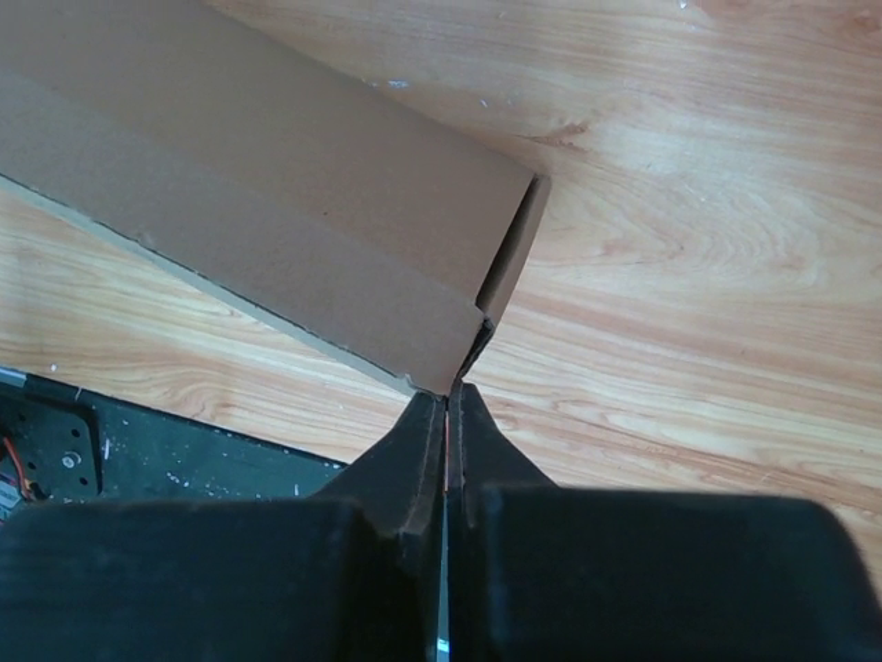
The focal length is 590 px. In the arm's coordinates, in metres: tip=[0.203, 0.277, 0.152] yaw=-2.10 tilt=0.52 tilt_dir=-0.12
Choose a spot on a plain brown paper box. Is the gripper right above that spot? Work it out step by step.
Plain brown paper box: at (287, 145)
Where the gripper would land: (504, 250)
Error right in the image: about -0.055 m
Error up in the image: about 0.056 m
Image right, in the arm's axes = (cos(yaw), sin(yaw)) = (cos(-2.10), sin(-2.10)) = (-0.505, -0.863)
Image up, in the arm's axes = (-sin(yaw), cos(yaw)) = (0.863, -0.505)
Move = error right * image right + error up * image up = -0.055 * (-0.505, -0.863) + 0.056 * (0.863, -0.505) = (0.076, 0.019) m
New position = tip + move = (0.203, 0.277) + (0.076, 0.019) = (0.279, 0.296) m
Distance to move = sqrt(0.076^2 + 0.019^2) = 0.078 m
Lined up (within 0.02 m)? 0.078 >= 0.02, so no
